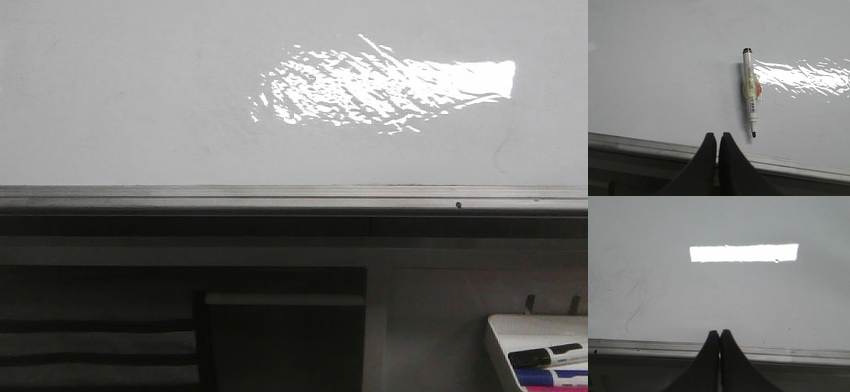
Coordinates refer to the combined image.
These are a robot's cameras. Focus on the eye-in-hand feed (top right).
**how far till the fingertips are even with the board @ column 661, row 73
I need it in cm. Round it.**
22 cm

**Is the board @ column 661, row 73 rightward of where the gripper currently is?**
nope

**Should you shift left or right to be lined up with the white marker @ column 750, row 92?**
right

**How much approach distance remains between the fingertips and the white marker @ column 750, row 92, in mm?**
178 mm

